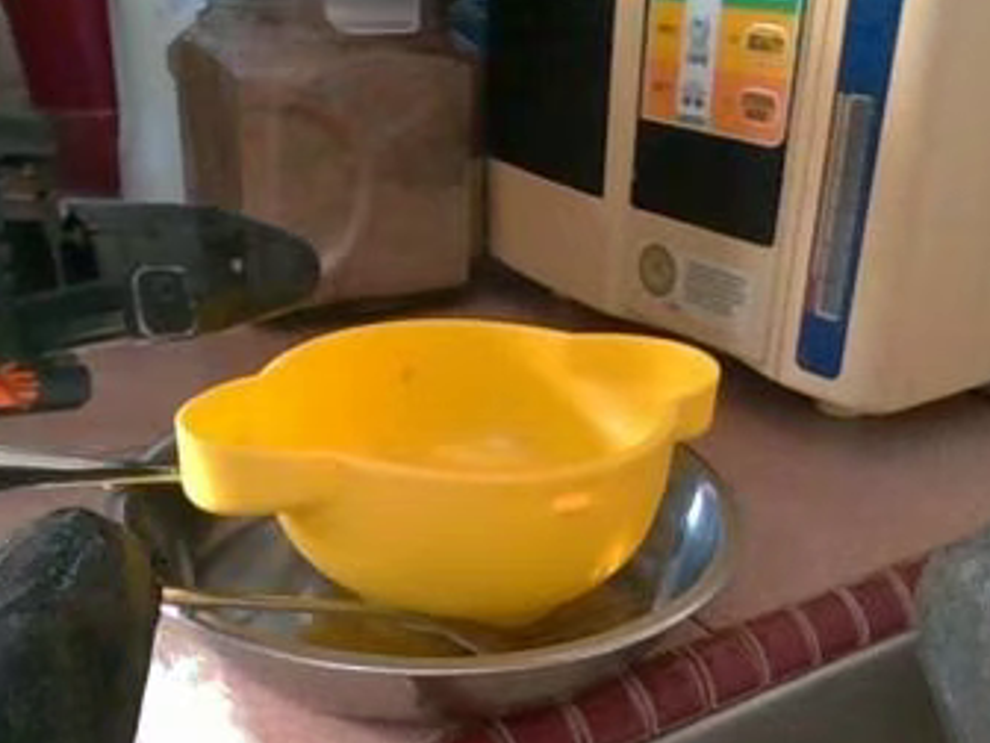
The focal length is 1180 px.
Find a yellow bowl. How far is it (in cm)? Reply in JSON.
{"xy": [522, 423], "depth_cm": 36.0}
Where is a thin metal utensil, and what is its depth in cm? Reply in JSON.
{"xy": [443, 629], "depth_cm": 29.4}
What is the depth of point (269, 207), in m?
0.484
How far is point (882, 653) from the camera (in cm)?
33.7
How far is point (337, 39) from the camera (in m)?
0.467
